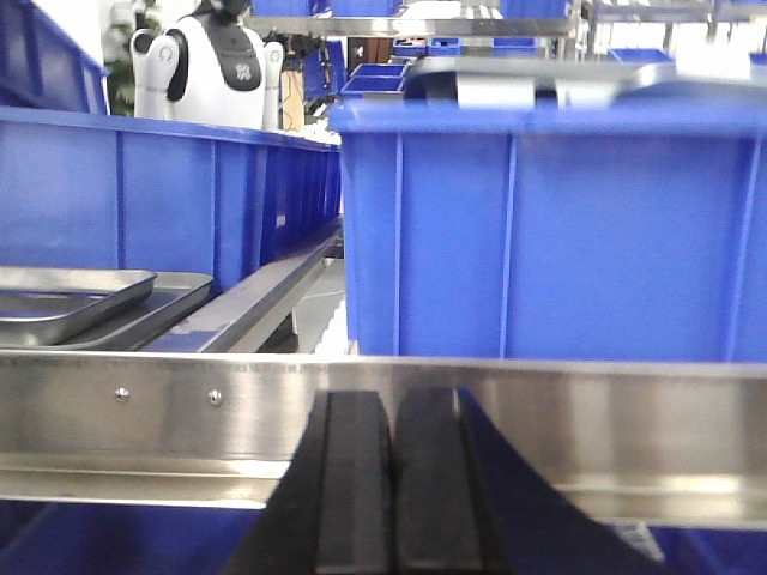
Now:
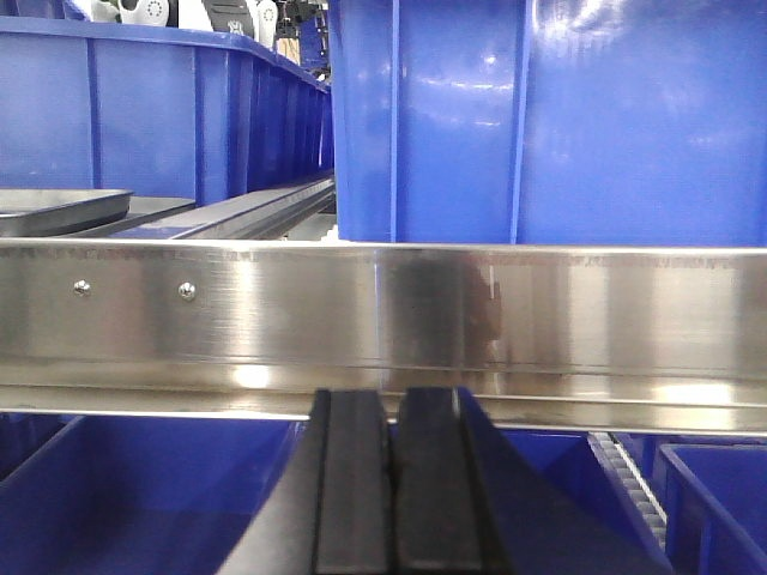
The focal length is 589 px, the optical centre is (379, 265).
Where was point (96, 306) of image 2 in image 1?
[133, 408]
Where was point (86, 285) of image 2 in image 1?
[126, 392]
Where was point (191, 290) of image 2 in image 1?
[218, 397]
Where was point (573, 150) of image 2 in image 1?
[555, 275]
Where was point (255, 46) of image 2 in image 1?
[270, 136]
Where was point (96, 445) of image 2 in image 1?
hidden
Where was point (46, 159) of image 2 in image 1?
[74, 237]
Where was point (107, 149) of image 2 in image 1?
[131, 228]
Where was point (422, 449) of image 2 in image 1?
on the gripper
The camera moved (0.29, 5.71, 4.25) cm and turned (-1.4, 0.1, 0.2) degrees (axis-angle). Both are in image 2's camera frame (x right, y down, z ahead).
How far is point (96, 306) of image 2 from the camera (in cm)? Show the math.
Same point in image 1: (133, 408)
Lens distortion: small
Without the rotation = (133, 408) rotated by (1.4, -0.1, -0.2) degrees = (134, 394)
Disparity in y = 394 - 306 = 88 px
Pixels from centre = 394 - 265 = 129 px
Depth = (focal length * move down - pixels from centre * move ahead) / disparity = (589 * 5.71 - 129 * 4.25) / 88 = (3363.19 - 548.25) / 88 = 2814.94 / 88 = 32.0 cm
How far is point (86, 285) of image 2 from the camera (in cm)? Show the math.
Same point in image 1: (126, 392)
Lens distortion: small
Without the rotation = (126, 392) rotated by (1.4, -0.1, -0.2) degrees = (126, 378)
Disparity in y = 378 - 285 = 93 px
Pixels from centre = 378 - 265 = 113 px
Depth = (focal length * move down - pixels from centre * move ahead) / disparity = (589 * 5.71 - 113 * 4.25) / 93 = (3363.19 - 480.25) / 93 = 2882.94 / 93 = 31.0 cm
